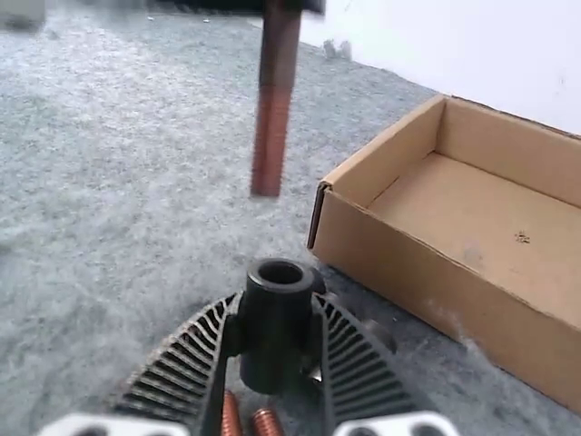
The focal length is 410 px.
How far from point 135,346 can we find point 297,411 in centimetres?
6.7

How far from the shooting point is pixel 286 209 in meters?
0.235

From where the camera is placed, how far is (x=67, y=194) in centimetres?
23.1

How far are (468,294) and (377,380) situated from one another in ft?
0.294

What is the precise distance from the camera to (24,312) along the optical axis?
0.170m

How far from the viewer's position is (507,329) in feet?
0.511

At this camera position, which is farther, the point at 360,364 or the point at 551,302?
the point at 551,302

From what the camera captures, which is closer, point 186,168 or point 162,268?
point 162,268

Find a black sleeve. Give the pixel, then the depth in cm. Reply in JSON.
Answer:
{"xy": [276, 328], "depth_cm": 11.1}

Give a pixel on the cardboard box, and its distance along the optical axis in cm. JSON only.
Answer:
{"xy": [408, 245], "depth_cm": 16.8}

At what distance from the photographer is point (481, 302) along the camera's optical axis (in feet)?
0.517

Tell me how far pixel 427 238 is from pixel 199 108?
20.6 cm

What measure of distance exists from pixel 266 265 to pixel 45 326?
10.5 centimetres

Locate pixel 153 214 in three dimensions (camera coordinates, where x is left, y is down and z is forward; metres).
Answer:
(0.071, 0.000, 0.221)

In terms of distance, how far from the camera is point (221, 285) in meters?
0.186

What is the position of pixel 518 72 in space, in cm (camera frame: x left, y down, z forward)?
(-21.0, -12.9, 37.2)

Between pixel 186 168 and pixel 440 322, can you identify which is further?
pixel 186 168

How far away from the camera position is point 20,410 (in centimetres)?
13.9

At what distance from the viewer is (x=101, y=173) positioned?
0.827 feet
